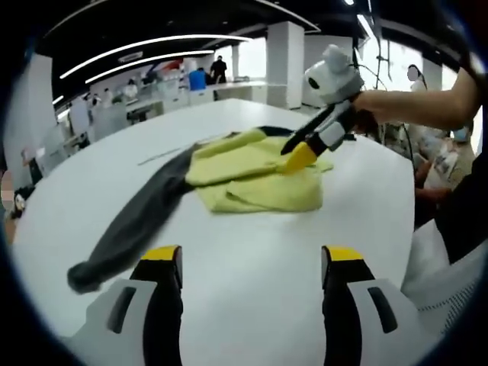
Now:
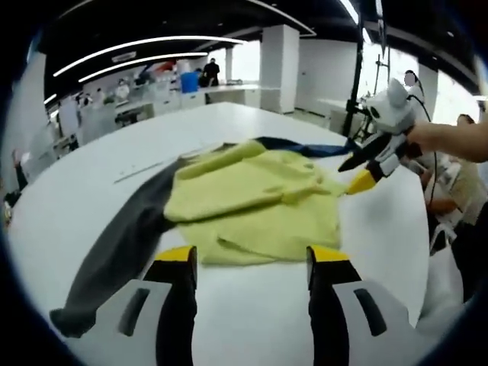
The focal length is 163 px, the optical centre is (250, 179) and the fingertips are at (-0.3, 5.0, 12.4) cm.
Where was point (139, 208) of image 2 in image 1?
[165, 178]
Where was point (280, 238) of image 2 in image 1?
[275, 195]
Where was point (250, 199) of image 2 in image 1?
[252, 169]
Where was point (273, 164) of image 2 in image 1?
[272, 146]
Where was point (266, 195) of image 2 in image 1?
[265, 166]
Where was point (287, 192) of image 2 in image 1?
[281, 164]
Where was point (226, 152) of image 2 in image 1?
[233, 138]
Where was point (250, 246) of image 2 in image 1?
[251, 199]
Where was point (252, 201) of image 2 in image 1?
[254, 170]
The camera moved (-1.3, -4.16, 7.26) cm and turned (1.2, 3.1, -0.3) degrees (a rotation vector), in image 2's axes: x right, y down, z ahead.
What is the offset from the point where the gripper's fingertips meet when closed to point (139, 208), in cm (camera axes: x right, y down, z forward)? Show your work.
Match in image 1: (165, 178)
Lens distortion: too large to triangulate
Depth by eye ≈ 20.2 cm
Right of the camera ≈ -16.8 cm
Down from the camera ≈ 4.4 cm
Offset = (right, down, depth) − fingertips = (-16.8, 4.4, 20.2) − (-0.3, 5.0, 12.4) = (-16.5, -0.6, 7.8) cm
Between the fingers? no
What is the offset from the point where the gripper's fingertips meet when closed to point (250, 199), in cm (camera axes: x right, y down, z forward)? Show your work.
Match in image 1: (252, 169)
Lens distortion: small
With the camera's turn undone = (252, 169) rotated by (-1.2, -3.1, 0.3) degrees = (243, 172)
Shift in y = 172 − 199 = -27 px
Pixels from centre = 172 − 179 = -7 px
Depth = (focal length × move down − pixels from centre × move ahead) ÷ shift = (163 × (-4.16) − (-7) × 7.26) ÷ (-27) = (-678.08 − (-50.82)) ÷ (-27) = -627.26 ÷ (-27) = 23.2 cm
Right of the camera = (x − centre x) × depth ÷ focal length = (250 − 250) × 23.2 ÷ 163 = 0.0 cm
Down from the camera = (y − centre y) × depth ÷ focal length = (199 − 179) × 23.2 ÷ 163 = 2.8 cm
Offset = (right, down, depth) − fingertips = (0.0, 2.8, 23.2) − (-0.3, 5.0, 12.4) = (0.3, -2.2, 10.8) cm
Between the fingers? no
